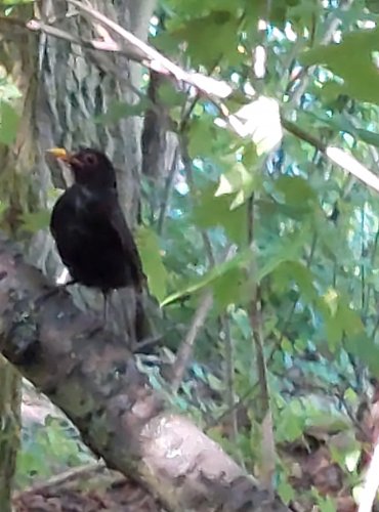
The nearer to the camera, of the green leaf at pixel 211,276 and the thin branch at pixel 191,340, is the green leaf.
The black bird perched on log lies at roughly 1.8 metres from the camera.
